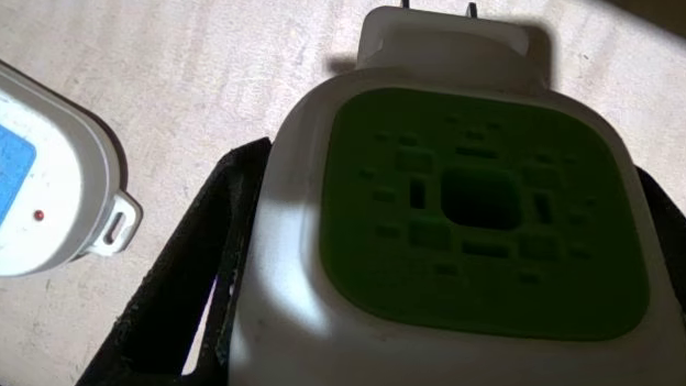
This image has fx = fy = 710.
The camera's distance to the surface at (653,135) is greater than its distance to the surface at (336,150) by 12.6 centimetres.
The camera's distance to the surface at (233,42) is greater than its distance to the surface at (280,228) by 14.6 centimetres.
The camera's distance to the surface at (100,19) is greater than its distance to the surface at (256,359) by 15.9 centimetres.
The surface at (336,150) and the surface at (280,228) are 1.3 centimetres apart.
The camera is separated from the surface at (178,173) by 23.4 centimetres.
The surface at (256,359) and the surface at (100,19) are 18.9 centimetres apart.
